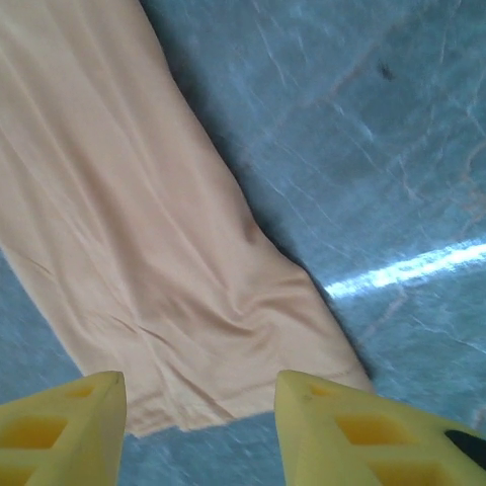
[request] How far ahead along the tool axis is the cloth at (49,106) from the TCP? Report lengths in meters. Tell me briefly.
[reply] About 0.166 meters, forward only.
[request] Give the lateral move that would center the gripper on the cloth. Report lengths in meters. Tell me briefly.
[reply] It's 0.085 meters left.
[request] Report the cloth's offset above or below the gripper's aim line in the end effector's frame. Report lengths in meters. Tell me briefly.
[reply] Nudge it 0.042 meters up.
